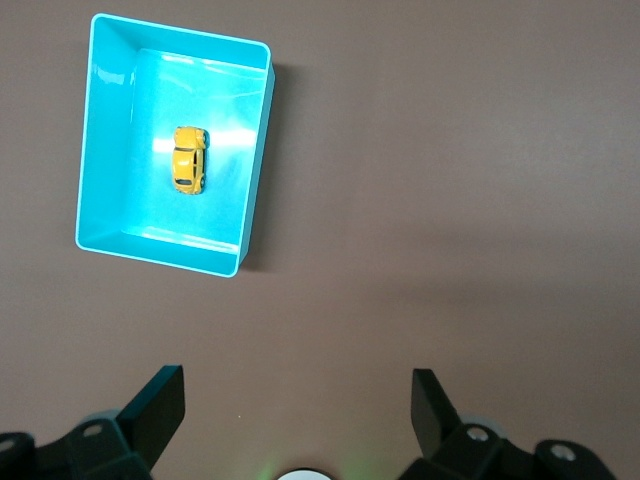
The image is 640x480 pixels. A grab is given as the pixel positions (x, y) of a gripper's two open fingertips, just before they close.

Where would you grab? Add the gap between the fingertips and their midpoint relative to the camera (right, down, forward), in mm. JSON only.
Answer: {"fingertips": [[169, 159], [214, 162]], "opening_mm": 74, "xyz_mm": [-211, -133, 621]}

